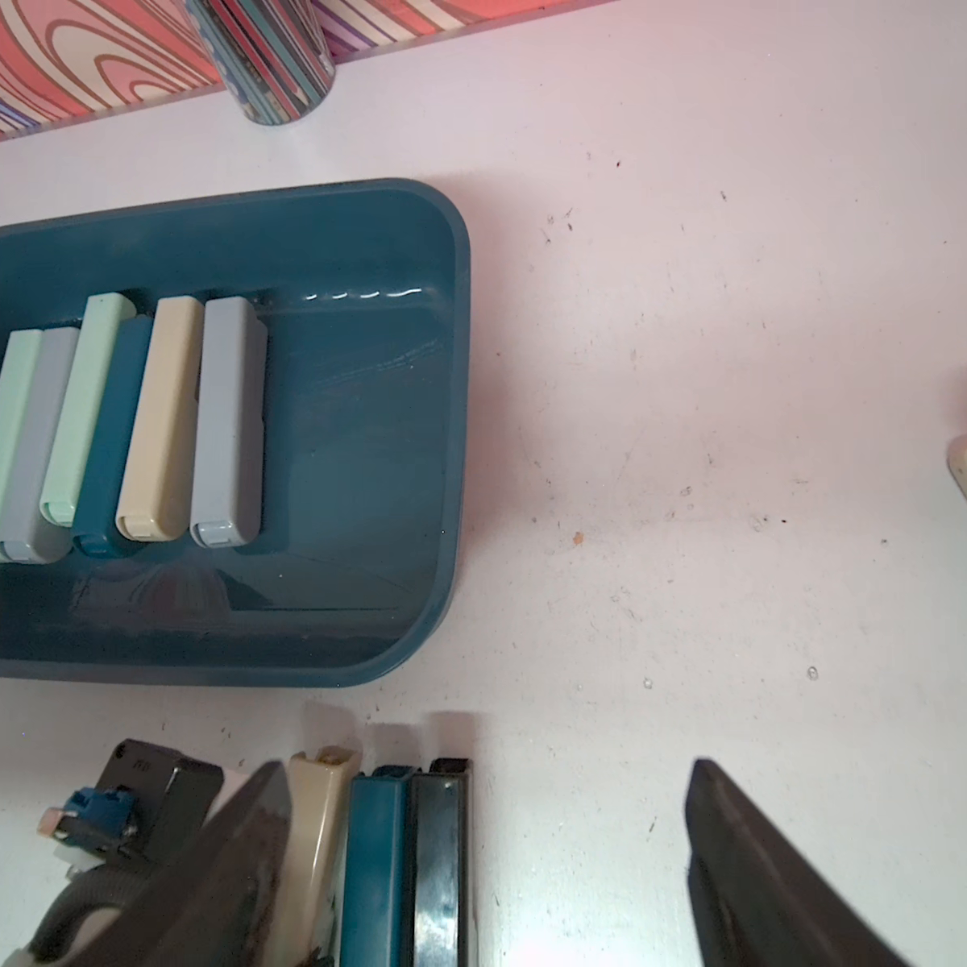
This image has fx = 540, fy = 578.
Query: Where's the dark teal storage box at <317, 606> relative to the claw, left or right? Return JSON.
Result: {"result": "left"}
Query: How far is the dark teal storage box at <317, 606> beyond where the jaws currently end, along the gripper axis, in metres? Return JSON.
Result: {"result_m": 0.186}
